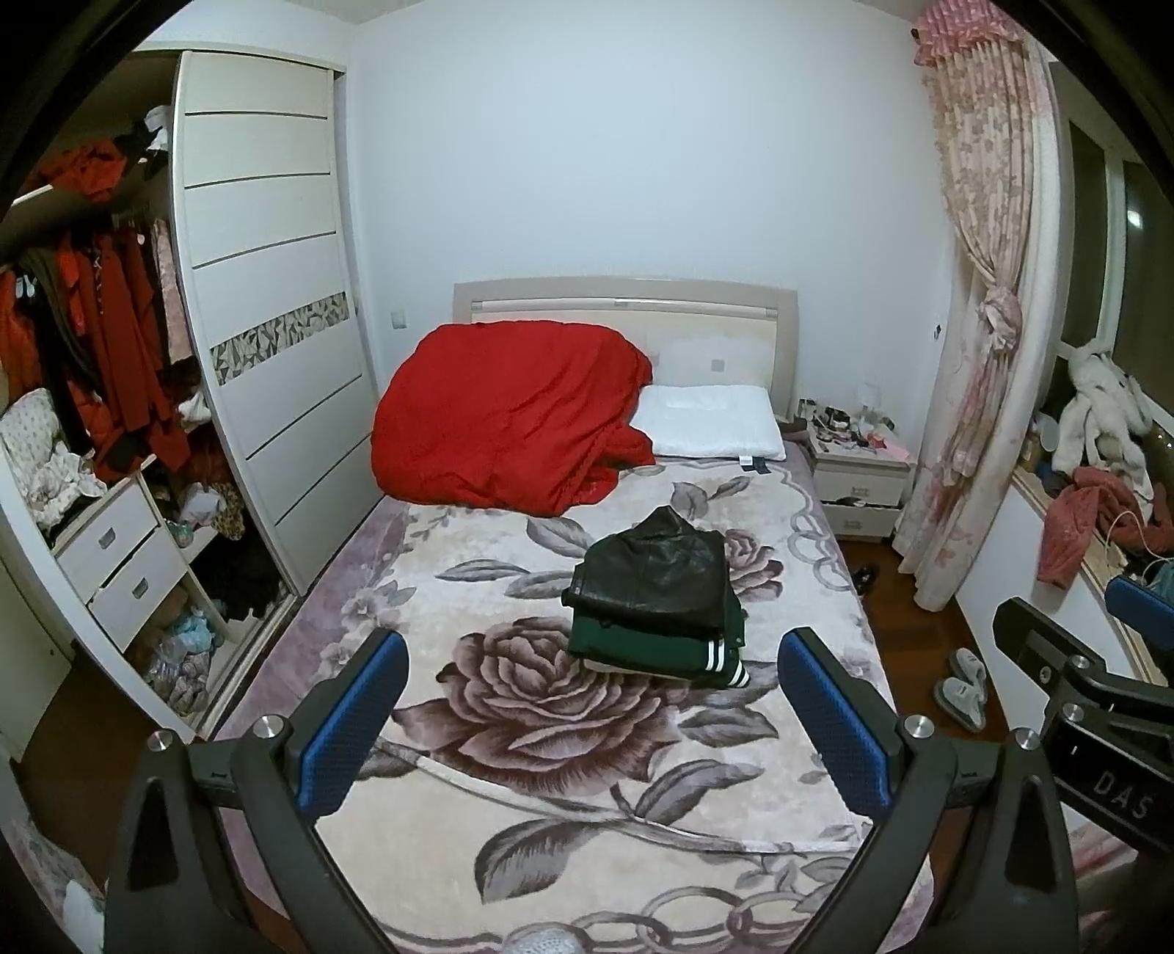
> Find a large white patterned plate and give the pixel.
I can't spot any large white patterned plate.
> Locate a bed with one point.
<513, 807>
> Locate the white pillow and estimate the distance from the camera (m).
<708, 422>, 1.55 meters
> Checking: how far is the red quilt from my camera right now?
approximately 1.34 meters
